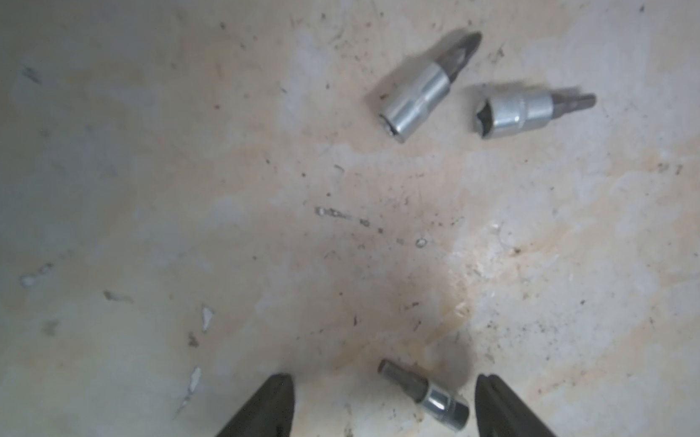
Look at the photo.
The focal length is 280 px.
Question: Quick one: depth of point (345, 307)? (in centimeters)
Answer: 8.7

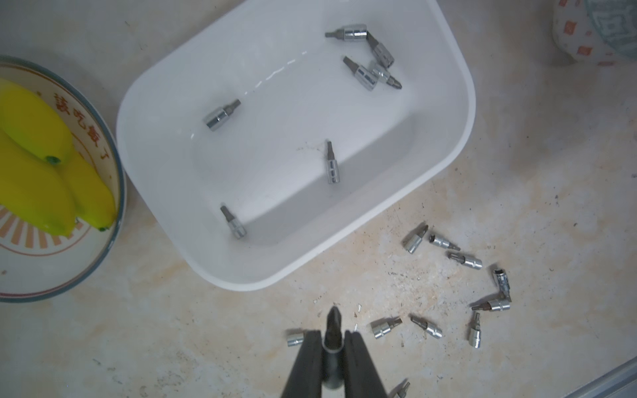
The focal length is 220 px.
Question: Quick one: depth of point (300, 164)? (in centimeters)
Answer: 21.7

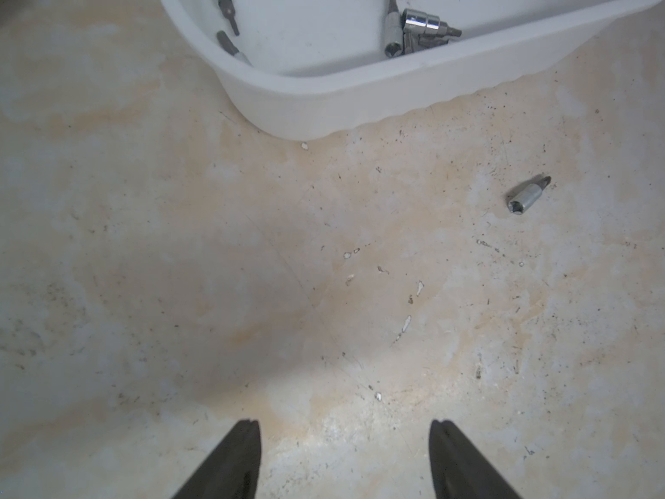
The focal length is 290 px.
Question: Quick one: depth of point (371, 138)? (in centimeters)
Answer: 17.2

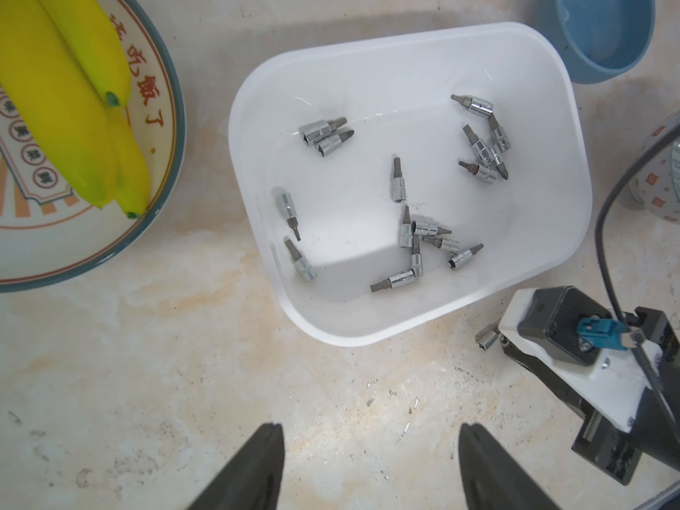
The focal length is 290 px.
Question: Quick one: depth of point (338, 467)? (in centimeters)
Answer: 23.0

